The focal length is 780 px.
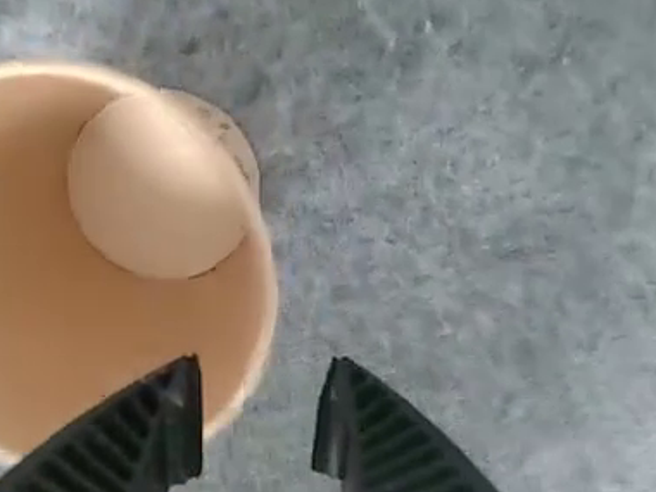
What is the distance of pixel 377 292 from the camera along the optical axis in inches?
9.00

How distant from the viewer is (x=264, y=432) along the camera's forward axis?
0.240 meters

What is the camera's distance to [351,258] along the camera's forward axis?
225mm

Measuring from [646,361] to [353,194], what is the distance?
0.336 feet

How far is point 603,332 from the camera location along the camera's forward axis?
24.0 cm

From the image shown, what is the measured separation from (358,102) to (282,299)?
0.195 ft

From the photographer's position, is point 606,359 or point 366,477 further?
point 606,359

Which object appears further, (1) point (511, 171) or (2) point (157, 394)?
(1) point (511, 171)

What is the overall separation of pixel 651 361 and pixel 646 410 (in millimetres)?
16

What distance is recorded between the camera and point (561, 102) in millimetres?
217

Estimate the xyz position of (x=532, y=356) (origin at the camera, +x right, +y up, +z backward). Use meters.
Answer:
(0.060, -0.033, -0.240)

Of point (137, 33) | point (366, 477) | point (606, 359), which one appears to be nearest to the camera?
point (366, 477)

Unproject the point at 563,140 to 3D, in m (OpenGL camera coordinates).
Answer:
(0.063, 0.028, -0.220)

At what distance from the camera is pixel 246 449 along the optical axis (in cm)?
24.2

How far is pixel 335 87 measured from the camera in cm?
20.9

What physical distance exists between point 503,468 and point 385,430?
0.154 metres

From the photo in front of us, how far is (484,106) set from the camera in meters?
0.215

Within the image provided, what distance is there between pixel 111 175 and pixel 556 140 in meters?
0.121

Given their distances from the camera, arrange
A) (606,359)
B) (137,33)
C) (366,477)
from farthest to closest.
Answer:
(606,359) > (137,33) > (366,477)

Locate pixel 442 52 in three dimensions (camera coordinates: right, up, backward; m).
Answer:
(0.030, 0.050, -0.210)

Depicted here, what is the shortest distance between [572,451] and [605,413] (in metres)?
0.016

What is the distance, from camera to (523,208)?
8.87 inches

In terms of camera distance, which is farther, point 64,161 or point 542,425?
point 542,425
